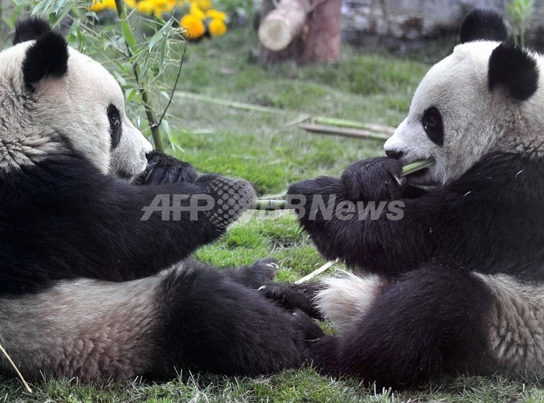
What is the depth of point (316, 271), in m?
4.742
